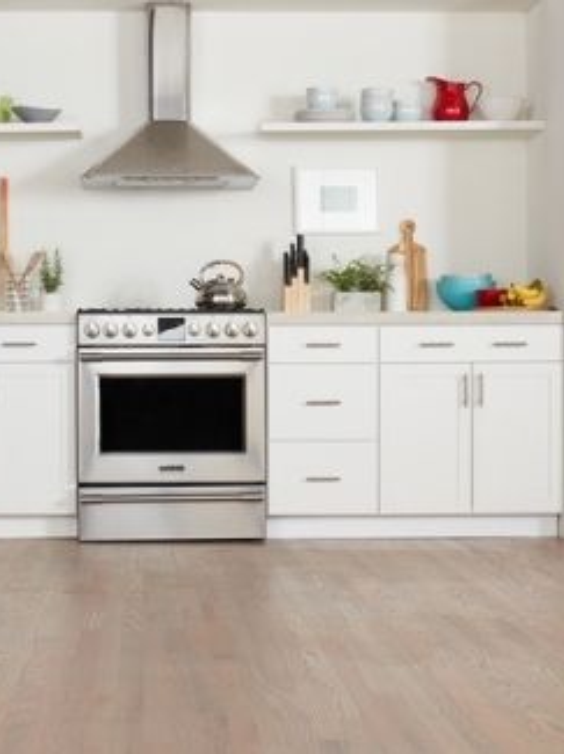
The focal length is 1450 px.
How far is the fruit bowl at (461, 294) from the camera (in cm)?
628.9
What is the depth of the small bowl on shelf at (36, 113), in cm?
631.4
